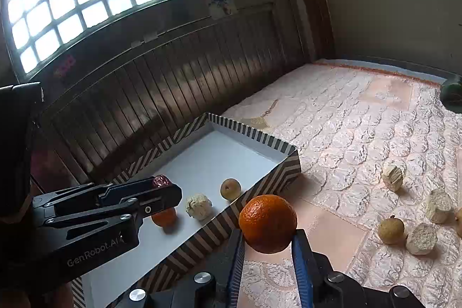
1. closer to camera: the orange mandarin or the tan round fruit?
Closer: the orange mandarin
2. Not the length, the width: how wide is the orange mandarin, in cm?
Best guess: 3.1 cm.
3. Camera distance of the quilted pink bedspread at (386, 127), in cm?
28.3 cm, roughly.
